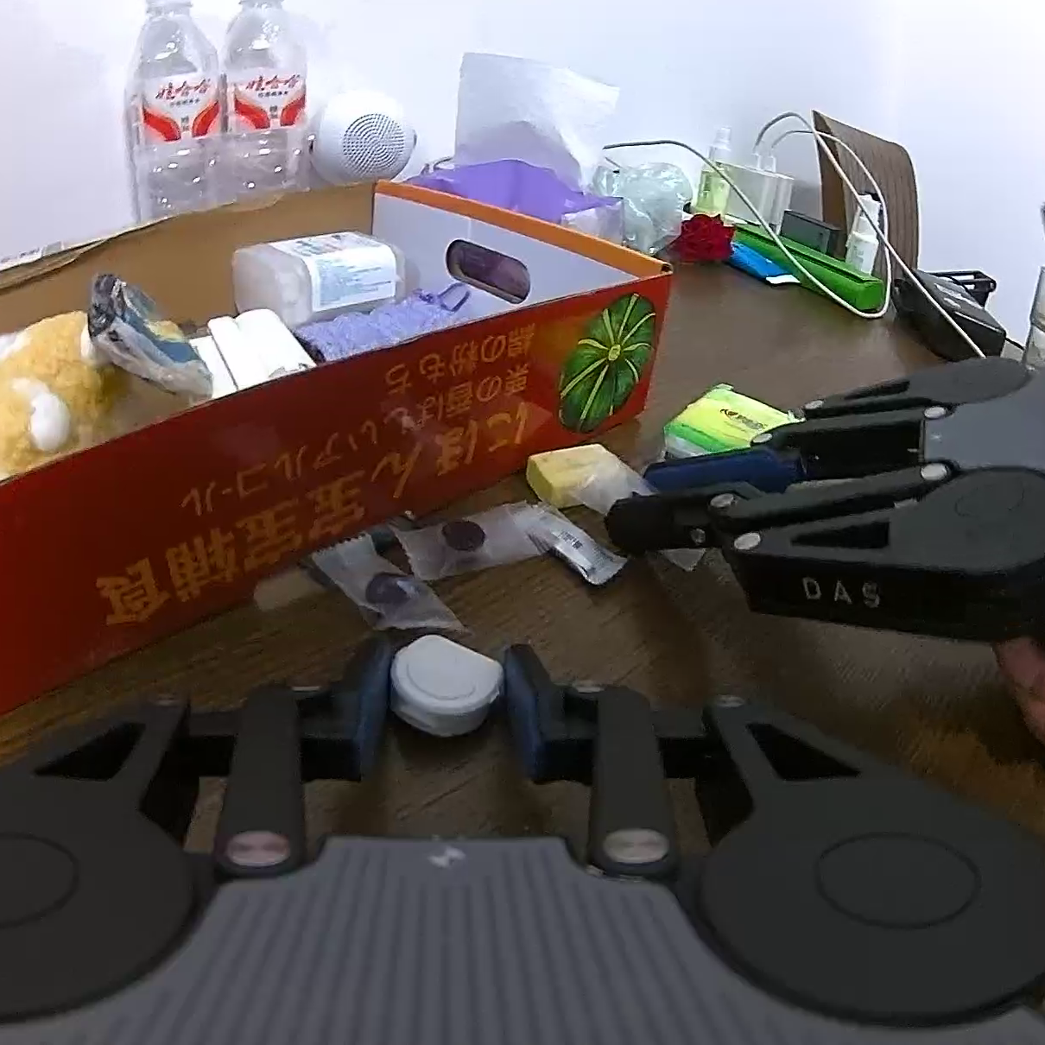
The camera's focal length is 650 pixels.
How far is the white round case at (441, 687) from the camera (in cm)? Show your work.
Real span: about 2.3 cm
Edges: (421, 732), (461, 645)
Apparent span = sqrt((461 - 421)^2 + (732 - 645)^2) = 96 px
Distance from the camera = focal length * real span / apparent span = 650 * 2.3 / 96 = 15.6 cm
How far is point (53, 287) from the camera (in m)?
0.277
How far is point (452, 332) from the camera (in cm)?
18.2
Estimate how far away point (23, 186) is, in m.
0.336
